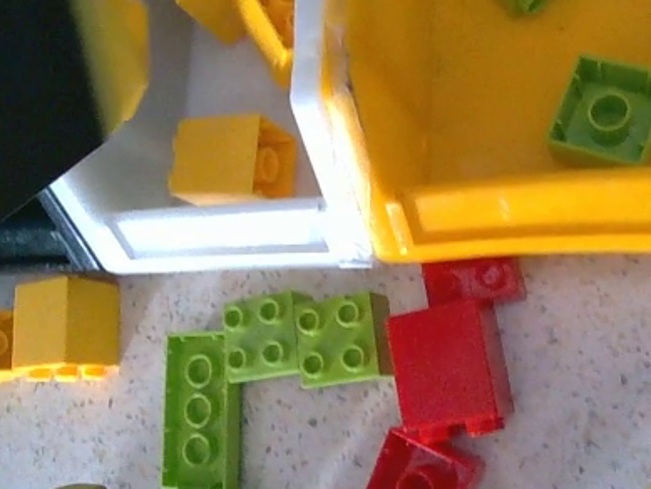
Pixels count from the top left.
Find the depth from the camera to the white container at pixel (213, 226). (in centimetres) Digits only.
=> 24.7
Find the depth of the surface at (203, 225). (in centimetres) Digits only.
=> 24.8
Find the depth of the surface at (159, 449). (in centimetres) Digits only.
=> 28.7
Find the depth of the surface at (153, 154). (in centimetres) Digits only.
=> 29.3
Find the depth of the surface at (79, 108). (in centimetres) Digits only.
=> 15.6
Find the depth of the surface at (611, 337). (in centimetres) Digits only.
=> 21.5
